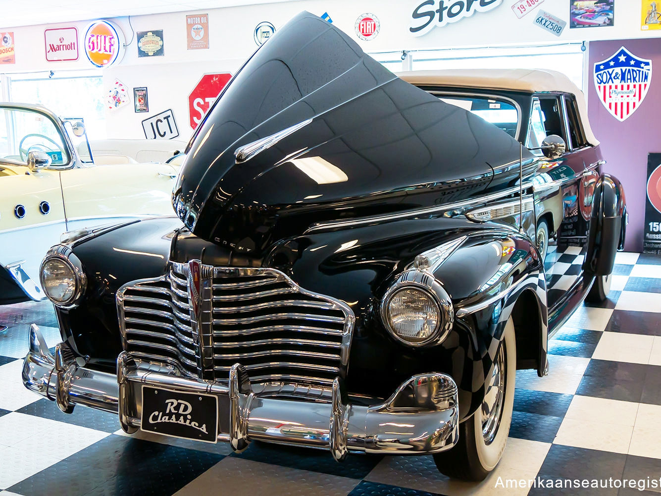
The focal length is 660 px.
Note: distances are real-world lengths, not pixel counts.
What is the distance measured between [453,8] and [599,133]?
204cm

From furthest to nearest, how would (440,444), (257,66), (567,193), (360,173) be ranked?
(567,193) > (257,66) > (360,173) > (440,444)

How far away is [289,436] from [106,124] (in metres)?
8.84

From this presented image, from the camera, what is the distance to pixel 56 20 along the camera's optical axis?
368 inches

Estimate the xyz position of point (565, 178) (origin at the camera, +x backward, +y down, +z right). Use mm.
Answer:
(-2922, -306, 1038)

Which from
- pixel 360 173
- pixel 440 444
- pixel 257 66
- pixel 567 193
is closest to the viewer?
pixel 440 444

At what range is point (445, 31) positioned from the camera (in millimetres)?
7232

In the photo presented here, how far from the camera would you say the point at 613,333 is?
357cm

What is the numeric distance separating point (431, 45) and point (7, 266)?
542 centimetres

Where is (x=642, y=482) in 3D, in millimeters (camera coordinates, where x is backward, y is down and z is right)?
(-1993, 707, 942)

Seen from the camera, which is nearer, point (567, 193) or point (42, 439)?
point (42, 439)

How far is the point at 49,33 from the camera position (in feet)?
31.5

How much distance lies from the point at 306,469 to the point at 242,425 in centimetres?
58

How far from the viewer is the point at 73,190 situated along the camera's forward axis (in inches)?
145

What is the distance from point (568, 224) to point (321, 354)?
178cm

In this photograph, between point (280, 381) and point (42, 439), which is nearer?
point (280, 381)

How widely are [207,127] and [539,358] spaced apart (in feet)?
4.29

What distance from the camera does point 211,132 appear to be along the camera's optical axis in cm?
209

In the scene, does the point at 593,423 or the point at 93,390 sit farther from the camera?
the point at 593,423

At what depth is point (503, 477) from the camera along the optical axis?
205 cm

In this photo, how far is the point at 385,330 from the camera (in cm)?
164

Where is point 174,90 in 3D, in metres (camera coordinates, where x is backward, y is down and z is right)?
(-8.95, -2.13, -2.12)

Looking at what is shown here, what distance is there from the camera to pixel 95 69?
9.41 metres
